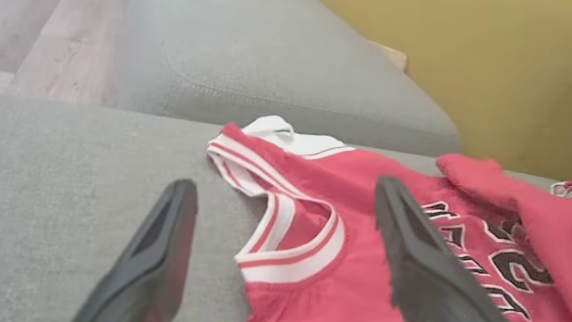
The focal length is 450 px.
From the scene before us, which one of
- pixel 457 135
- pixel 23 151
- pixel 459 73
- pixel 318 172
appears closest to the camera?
pixel 23 151

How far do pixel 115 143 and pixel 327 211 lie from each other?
0.169 metres

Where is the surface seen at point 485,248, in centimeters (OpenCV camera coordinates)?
(15.5, 6.8, 35.2)

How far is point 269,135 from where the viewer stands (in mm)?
427

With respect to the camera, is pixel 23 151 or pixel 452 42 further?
pixel 452 42

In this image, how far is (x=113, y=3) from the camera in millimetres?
1821

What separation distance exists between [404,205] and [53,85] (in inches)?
47.62

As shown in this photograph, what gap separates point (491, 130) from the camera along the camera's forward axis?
0.810 m

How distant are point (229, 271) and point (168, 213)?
17.7 cm

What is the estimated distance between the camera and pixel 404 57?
1066mm

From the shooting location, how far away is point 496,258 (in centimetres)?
34.5

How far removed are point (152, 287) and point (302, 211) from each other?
0.222 m

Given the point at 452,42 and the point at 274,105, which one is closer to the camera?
the point at 274,105

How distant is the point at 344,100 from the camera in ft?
2.300

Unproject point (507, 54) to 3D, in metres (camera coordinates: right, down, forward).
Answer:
(0.397, -0.191, 0.803)

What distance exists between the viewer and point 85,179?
0.291 meters

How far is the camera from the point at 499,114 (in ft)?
2.617

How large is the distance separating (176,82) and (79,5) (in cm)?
133.3

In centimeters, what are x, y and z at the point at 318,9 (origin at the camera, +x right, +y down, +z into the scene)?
(8.4, -39.7, 117.8)

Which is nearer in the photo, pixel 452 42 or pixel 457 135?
pixel 457 135

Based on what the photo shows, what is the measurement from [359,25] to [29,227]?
1.209 metres

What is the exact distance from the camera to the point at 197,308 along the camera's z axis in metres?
0.232

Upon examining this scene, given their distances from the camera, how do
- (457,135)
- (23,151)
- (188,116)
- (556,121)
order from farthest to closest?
(457,135) > (556,121) > (188,116) > (23,151)
